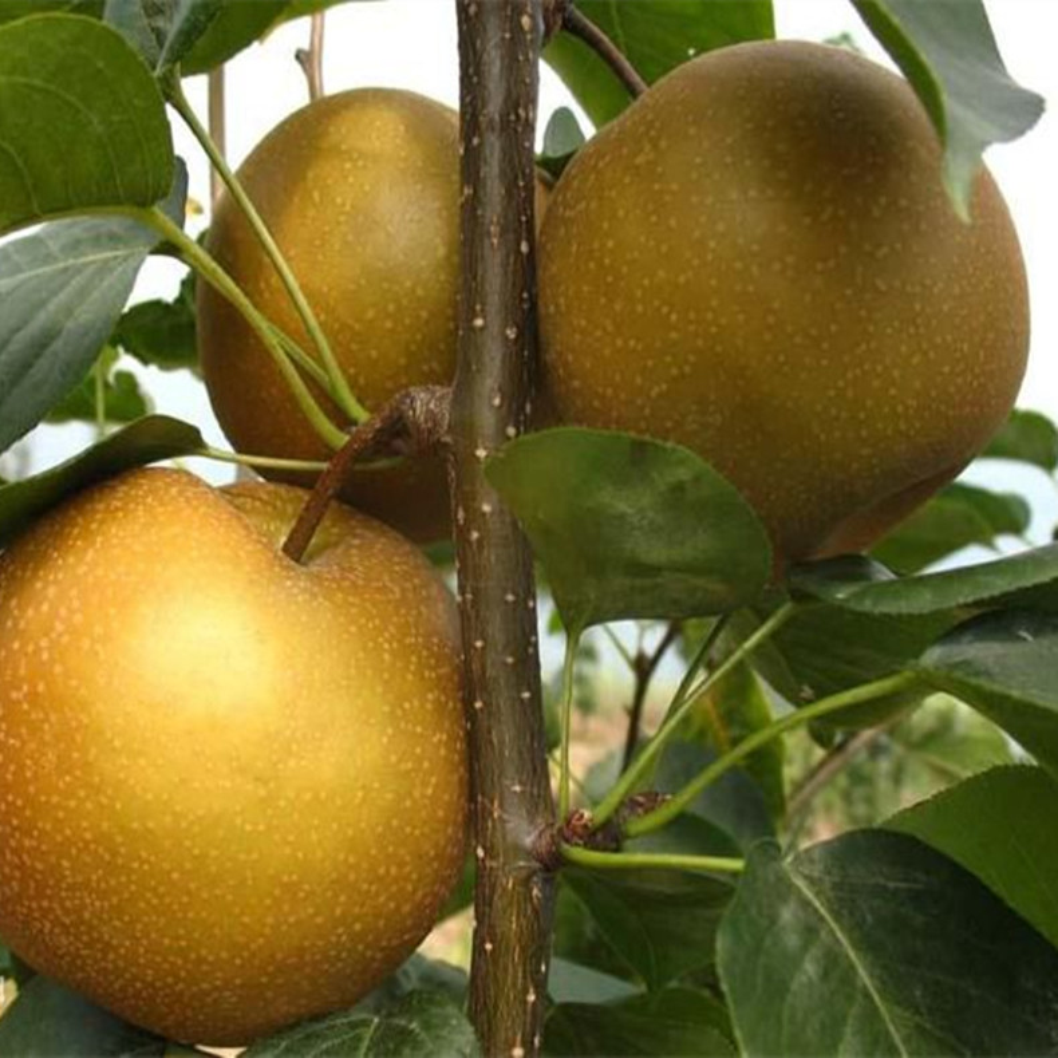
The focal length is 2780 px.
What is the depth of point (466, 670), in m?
0.505
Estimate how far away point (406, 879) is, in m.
0.490
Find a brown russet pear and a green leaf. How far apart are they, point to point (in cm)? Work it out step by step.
Brown russet pear: at (785, 291), depth ≈ 48.1 cm
Green leaf: at (630, 526), depth ≈ 48.1 cm
Offset across the image ≈ 4.9 cm
Depth offset = 48.1 - 48.1 = 0.0 cm
Total distance = sqrt(offset across the image^2 + depth offset^2) = sqrt(4.9^2 + 0.0^2) = 4.9 cm
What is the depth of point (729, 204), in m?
0.483
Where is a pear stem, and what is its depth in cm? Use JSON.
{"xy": [374, 438], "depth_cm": 50.5}
